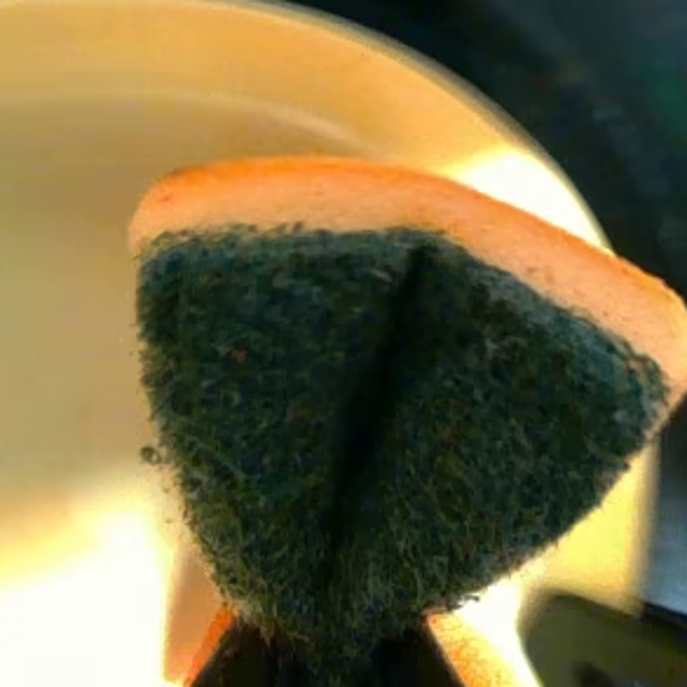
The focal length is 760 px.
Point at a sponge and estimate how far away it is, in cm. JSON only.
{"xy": [420, 366], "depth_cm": 7.1}
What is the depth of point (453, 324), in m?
0.069
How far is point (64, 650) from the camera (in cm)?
11.7
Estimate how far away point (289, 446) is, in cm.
7.0
